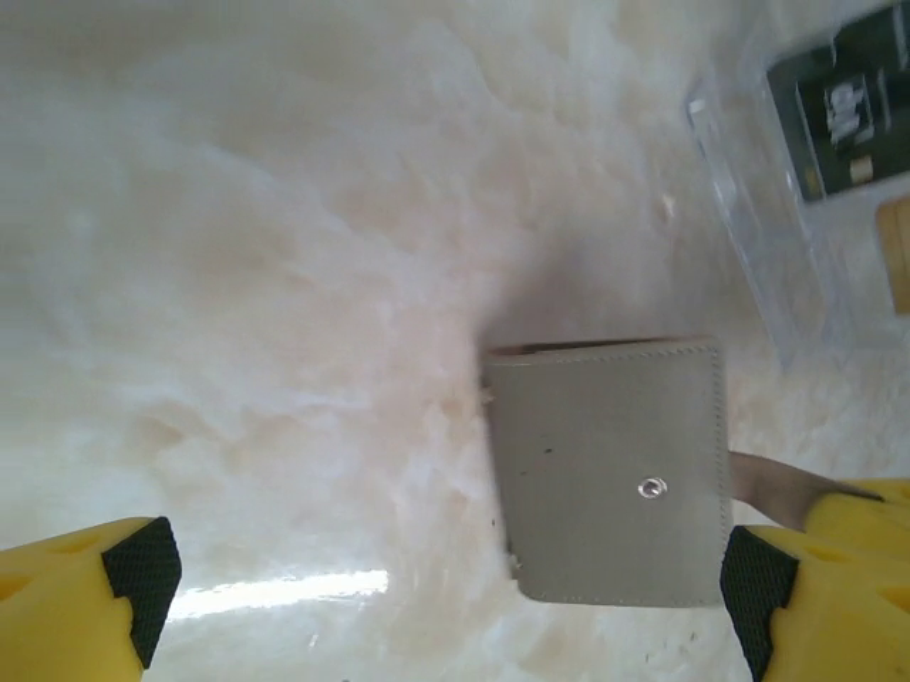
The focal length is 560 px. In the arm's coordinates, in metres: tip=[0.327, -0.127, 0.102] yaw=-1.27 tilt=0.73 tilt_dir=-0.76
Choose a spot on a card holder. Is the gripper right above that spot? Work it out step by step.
Card holder: at (612, 483)
Spot straight below the gripper: (263, 433)
Gap right in the picture ≈ 0.108 m
Gap up in the picture ≈ -0.026 m
Picture right, in the arm's axes = (cos(yaw), sin(yaw)) = (cos(-1.27), sin(-1.27)) = (0.296, -0.955)
Picture up, in the arm's axes = (-sin(yaw), cos(yaw)) = (0.955, 0.296)
Move = gap right · picture right + gap up · picture up = 0.108 · (0.296, -0.955) + (-0.026) · (0.955, 0.296) = (0.007, -0.111) m
Goal = tip + move = (0.327, -0.127) + (0.007, -0.111) = (0.334, -0.238) m
Distance to move = √(0.007² + (-0.111)²) = 0.111 m
Lined up (within 0.02 m)? 0.111 ≥ 0.02, so no
